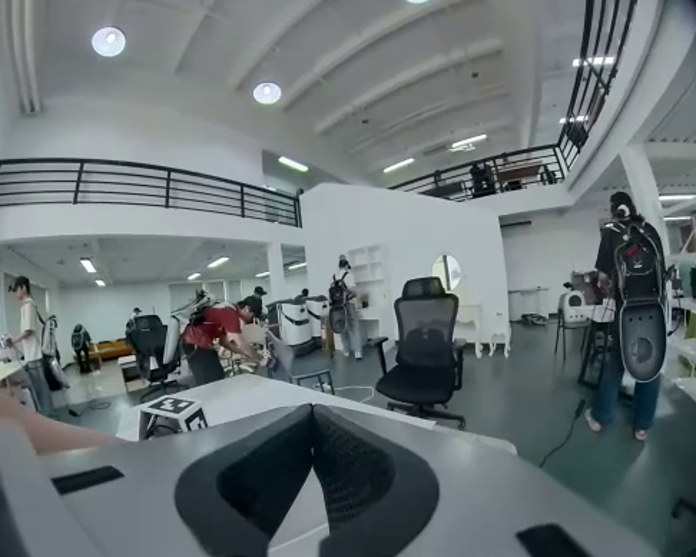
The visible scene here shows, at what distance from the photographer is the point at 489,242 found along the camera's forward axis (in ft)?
9.651

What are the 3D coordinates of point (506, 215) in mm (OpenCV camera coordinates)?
(2984, -1225, 3676)

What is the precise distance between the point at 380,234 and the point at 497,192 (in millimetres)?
2714

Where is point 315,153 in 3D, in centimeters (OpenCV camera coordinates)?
(-79.5, -339.6, 549.3)

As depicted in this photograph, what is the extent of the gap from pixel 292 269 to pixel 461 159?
6383 millimetres

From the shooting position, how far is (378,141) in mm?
6015

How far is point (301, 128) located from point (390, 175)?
133.94 inches

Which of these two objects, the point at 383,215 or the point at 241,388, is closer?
the point at 241,388

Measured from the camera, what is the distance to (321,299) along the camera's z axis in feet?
13.456

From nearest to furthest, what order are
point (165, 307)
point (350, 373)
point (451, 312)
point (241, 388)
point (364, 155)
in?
point (241, 388)
point (451, 312)
point (350, 373)
point (165, 307)
point (364, 155)

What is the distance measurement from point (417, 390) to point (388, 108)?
6247 mm

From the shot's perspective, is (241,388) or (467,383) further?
(467,383)

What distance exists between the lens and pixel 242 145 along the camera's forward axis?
3.898 metres

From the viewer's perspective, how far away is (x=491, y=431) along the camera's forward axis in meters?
1.247

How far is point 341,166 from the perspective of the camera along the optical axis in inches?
246.57

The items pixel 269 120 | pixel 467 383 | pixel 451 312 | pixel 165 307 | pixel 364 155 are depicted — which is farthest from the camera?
pixel 364 155

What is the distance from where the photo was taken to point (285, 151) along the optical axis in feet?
15.516

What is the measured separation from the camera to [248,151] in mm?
3997

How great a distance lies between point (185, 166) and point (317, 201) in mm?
2621

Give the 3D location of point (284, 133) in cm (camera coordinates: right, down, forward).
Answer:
(-144.5, -357.2, 469.9)

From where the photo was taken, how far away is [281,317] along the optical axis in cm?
350.2

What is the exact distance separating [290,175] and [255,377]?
21.145 feet

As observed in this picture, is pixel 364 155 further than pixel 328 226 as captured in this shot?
Yes
